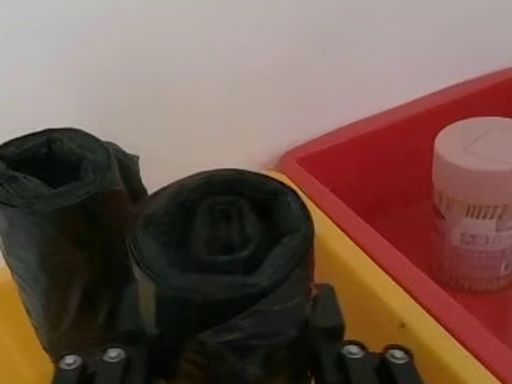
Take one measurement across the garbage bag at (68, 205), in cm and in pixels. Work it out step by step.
True span ~ 6.7 cm
Opposite edges: (41, 130), (111, 326)
Span in pixels = sqrt((111 - 41)**2 + (326 - 130)**2) = 208 px
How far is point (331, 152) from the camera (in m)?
0.33
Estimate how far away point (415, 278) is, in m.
0.24
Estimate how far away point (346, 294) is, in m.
0.27
